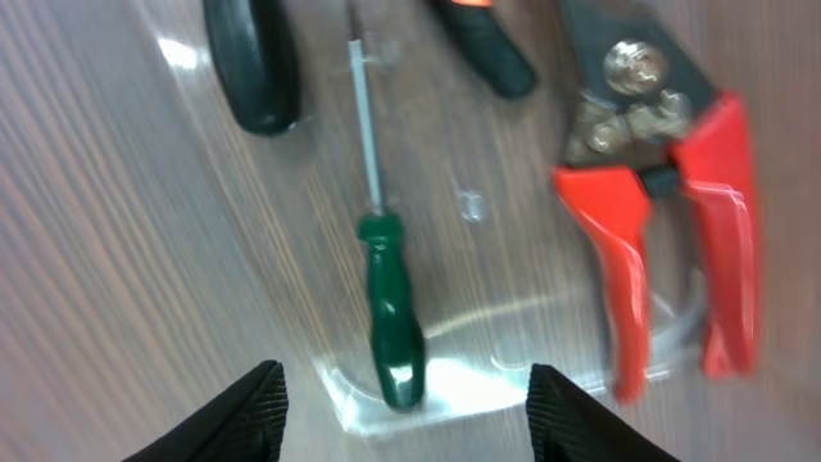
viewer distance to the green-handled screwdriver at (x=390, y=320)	13.7 centimeters.
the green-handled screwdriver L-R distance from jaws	Left: 0.5 centimeters.
